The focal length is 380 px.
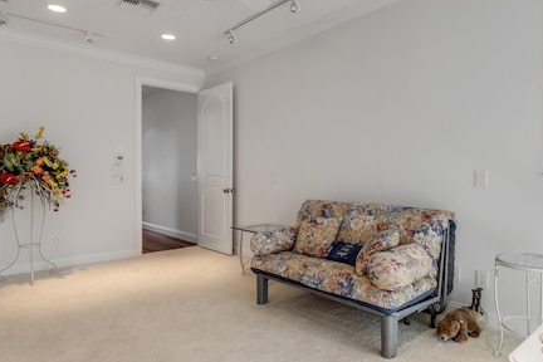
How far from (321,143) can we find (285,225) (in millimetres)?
1089

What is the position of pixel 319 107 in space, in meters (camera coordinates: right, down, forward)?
(0.52, -0.78, 4.00)

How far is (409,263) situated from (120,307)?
2.44 metres

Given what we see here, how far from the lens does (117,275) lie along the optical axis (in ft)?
14.2

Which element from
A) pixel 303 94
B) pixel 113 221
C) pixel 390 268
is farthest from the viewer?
pixel 113 221

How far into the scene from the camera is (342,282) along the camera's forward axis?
2578 mm

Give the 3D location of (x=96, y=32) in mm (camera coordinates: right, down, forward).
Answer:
(-1927, -1647, 4278)

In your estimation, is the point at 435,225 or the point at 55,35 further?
the point at 55,35

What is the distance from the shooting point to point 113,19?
393 centimetres

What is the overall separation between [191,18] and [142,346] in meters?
3.02

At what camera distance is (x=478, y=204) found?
9.12 ft

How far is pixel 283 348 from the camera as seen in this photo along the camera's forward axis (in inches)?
98.9

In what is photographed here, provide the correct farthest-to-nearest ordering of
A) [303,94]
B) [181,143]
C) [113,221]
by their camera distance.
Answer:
[181,143]
[113,221]
[303,94]

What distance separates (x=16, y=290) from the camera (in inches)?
151

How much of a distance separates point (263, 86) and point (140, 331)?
311 cm

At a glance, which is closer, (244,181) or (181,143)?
(244,181)

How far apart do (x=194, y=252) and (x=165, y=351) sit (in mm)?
3022

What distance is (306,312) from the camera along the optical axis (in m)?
3.14

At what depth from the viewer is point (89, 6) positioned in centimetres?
364

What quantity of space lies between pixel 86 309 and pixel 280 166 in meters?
2.44

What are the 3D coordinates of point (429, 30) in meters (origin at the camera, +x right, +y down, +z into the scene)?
(1.30, -1.23, 3.04)

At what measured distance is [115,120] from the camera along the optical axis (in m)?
5.07

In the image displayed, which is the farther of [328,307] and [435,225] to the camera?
[328,307]
